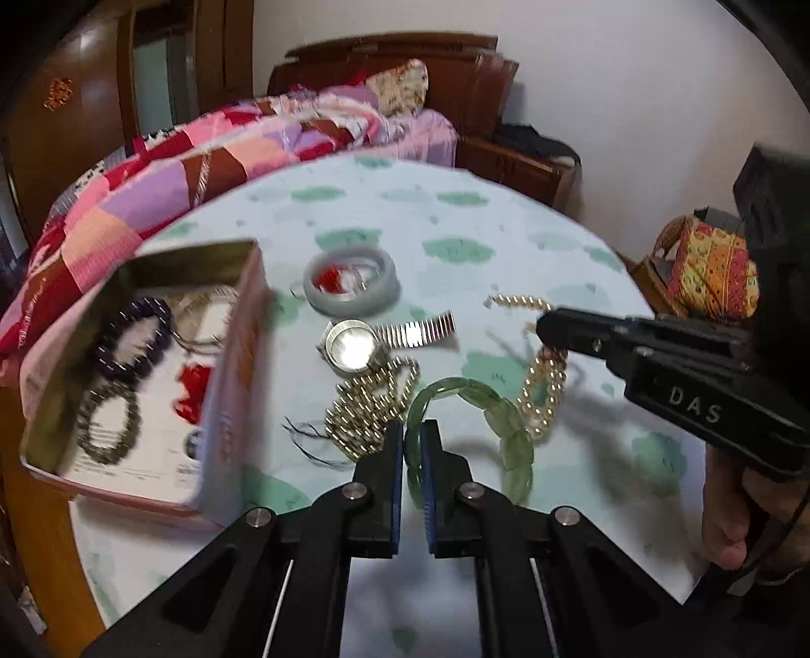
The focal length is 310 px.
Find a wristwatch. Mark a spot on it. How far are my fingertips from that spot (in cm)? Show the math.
Where the fingertips would meet: pixel (407, 429), depth ~ 13.1 cm
Wristwatch: pixel (353, 345), depth ~ 19.4 cm
Ahead = object depth - fingertip depth = 19.4 - 13.1 = 6.3 cm
Right of the fingertips ~ -3.4 cm
Down from the fingertips ~ -3.7 cm
Distance = sqrt(ahead**2 + right**2 + down**2) = sqrt(6.3**2 + (-3.4)**2 + (-3.7)**2) = 8.1 cm
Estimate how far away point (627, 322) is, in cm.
12.3
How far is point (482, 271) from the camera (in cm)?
27.0
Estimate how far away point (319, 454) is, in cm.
15.6
